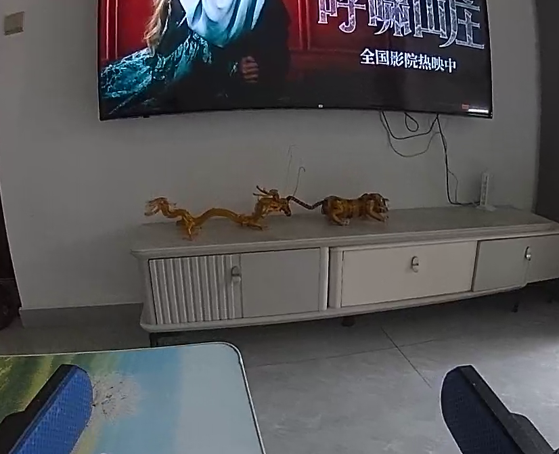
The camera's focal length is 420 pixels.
I'm checking: the surface at <55, 205> further than 3 m from the camera? Reply YES or NO.
NO

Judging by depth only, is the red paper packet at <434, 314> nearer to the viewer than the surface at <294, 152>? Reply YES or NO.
I don't see the red paper packet anywhere in the frame.

Point to any table, then give the depth in m.
<180, 389>, 0.49 m

